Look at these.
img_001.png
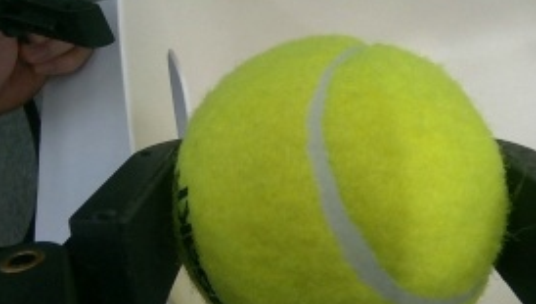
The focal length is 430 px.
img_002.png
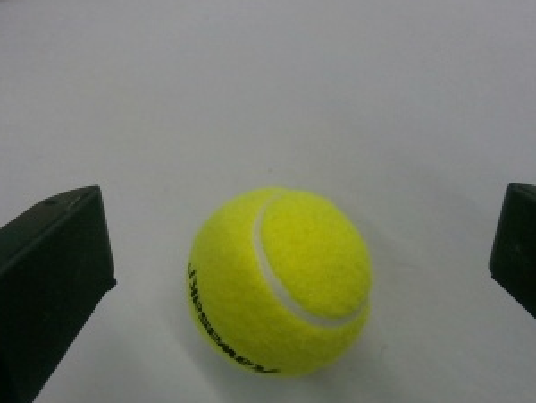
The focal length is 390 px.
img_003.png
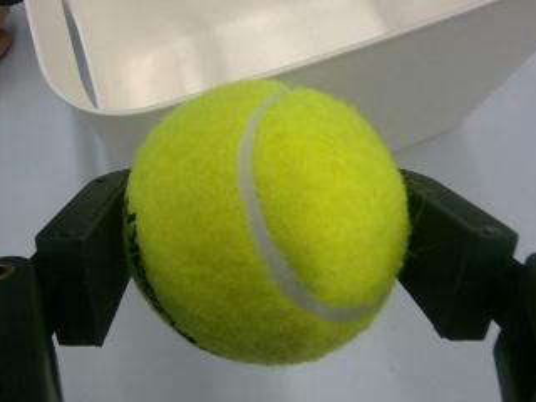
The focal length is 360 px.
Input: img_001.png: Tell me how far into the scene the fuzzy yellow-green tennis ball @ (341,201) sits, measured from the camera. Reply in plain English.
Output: Along the camera's viewing axis, the fuzzy yellow-green tennis ball @ (341,201) is 0.064 m out.
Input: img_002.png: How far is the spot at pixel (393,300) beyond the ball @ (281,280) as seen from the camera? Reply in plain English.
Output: The depth of the spot at pixel (393,300) exceeds that of the ball @ (281,280) by 0.055 m.
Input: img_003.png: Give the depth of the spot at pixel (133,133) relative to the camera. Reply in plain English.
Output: The distance from the camera to the spot at pixel (133,133) comes out to 0.131 m.
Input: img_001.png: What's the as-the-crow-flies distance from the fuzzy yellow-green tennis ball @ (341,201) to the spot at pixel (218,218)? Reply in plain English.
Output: The actual distance between the fuzzy yellow-green tennis ball @ (341,201) and the spot at pixel (218,218) is close to 0.021 m.
